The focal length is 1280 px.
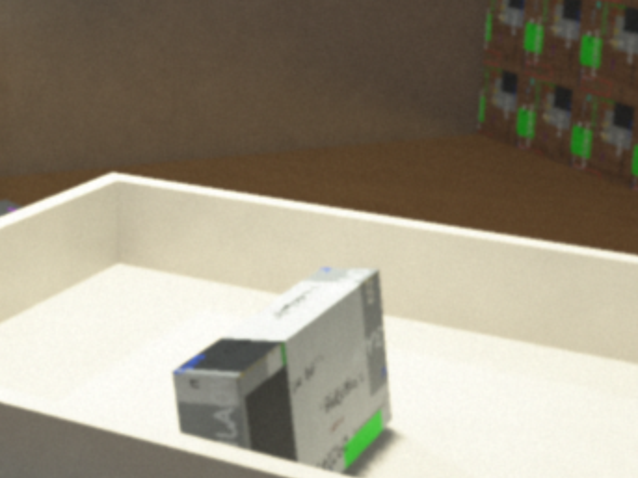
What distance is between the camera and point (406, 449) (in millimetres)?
750

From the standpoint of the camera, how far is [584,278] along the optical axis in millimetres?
888

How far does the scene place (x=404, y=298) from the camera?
94.7 cm

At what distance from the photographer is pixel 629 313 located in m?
0.88

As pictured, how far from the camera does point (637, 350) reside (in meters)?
0.89

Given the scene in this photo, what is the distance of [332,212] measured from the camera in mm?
955

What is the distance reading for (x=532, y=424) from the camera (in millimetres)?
789
